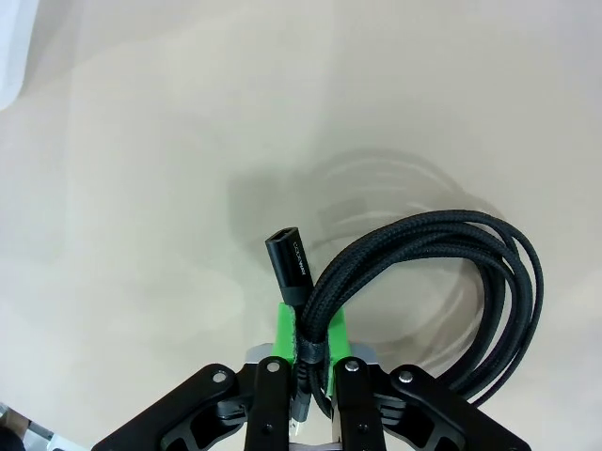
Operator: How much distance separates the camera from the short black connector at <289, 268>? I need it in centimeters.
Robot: 12.8 centimetres
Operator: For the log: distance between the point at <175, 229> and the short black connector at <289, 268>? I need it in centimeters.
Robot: 7.1 centimetres
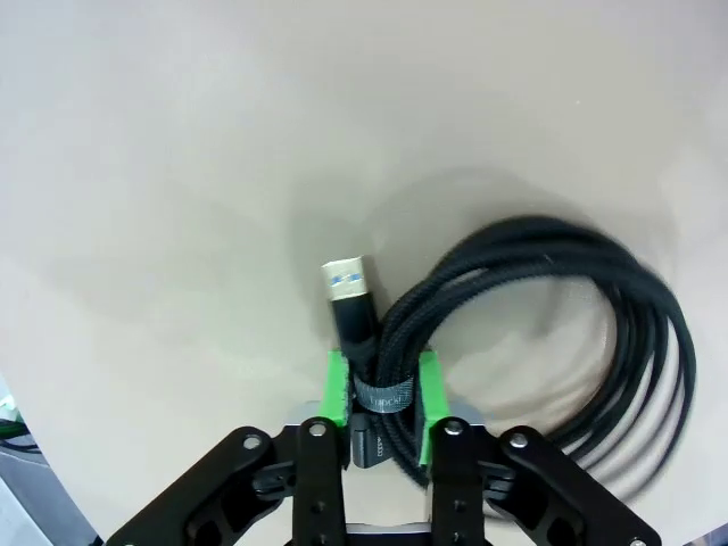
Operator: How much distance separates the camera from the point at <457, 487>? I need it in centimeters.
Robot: 8.3 centimetres
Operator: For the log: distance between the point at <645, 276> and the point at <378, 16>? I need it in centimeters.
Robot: 13.0 centimetres
